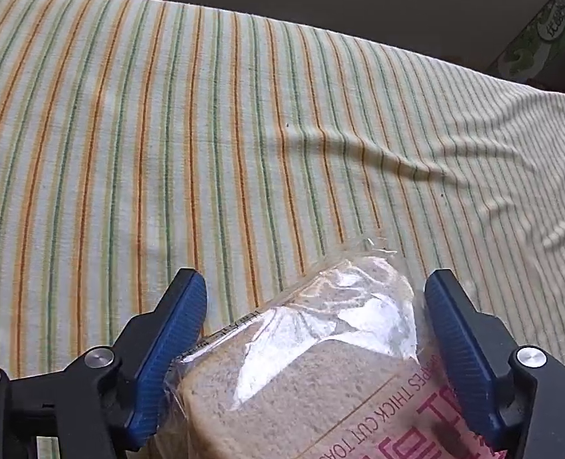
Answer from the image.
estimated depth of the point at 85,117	5 inches
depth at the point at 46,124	5 inches
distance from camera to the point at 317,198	6 inches
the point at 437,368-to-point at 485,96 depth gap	6 inches
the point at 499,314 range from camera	7 inches
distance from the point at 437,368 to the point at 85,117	6 inches
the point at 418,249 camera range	7 inches
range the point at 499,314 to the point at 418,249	2 inches
